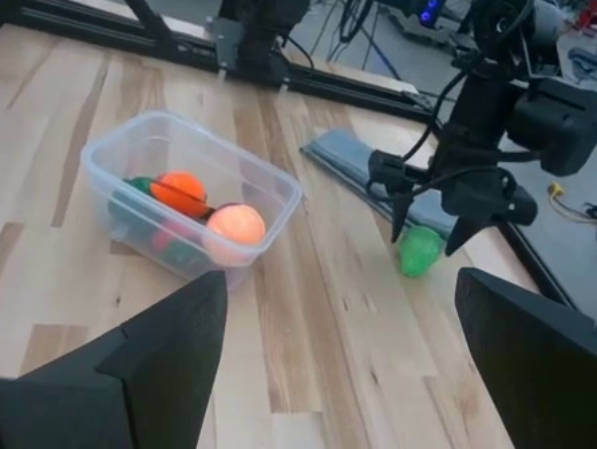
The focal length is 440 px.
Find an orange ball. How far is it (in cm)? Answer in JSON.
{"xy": [176, 188], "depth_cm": 37.7}
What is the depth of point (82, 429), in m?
0.05
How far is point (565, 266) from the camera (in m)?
2.43
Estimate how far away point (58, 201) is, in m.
0.41
